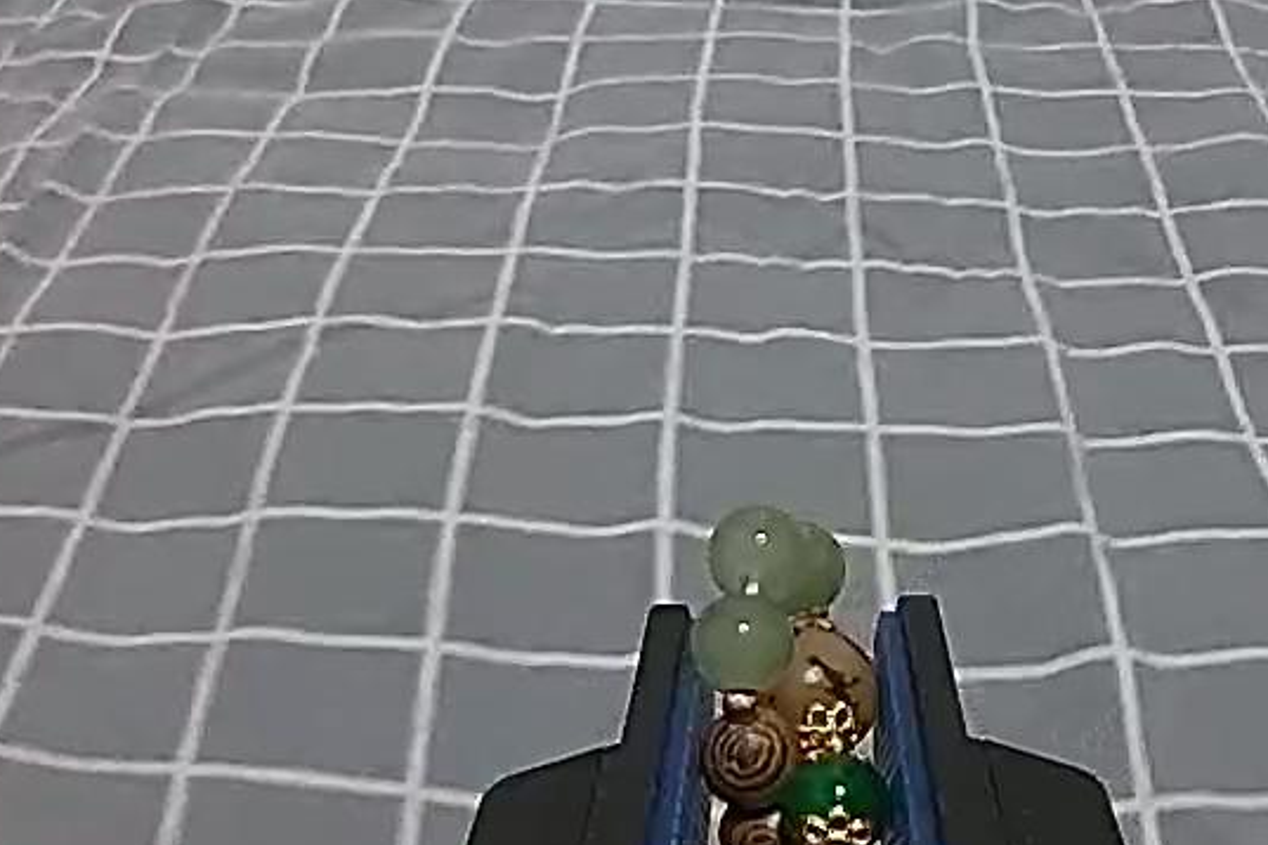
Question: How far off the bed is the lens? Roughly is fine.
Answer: Approx. 243 millimeters.

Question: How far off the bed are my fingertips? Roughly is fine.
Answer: Approx. 135 millimeters.

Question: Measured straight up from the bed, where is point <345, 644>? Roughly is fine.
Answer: Approx. 0 millimeters.

